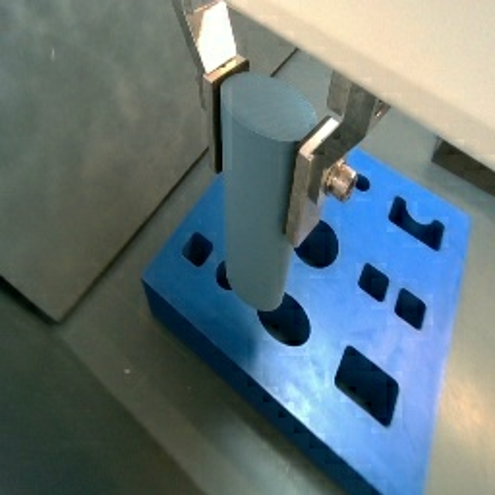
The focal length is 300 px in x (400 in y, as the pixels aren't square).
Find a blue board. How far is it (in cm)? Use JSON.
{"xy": [350, 364], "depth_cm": 24.8}
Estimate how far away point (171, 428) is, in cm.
24.6
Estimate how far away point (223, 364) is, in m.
0.242
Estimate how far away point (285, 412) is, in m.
0.218
